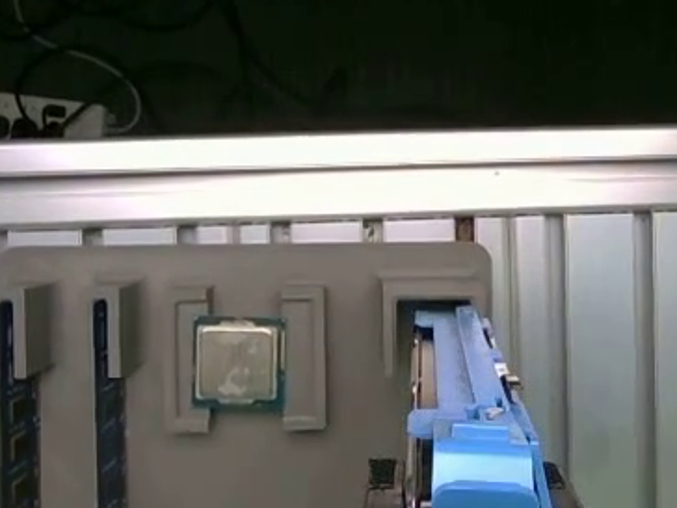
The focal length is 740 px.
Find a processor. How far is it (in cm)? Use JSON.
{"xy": [238, 363], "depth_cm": 29.8}
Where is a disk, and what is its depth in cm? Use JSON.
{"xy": [465, 387], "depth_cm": 17.5}
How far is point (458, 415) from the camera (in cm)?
15.3
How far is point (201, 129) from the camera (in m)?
1.137
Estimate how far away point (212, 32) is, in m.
1.133
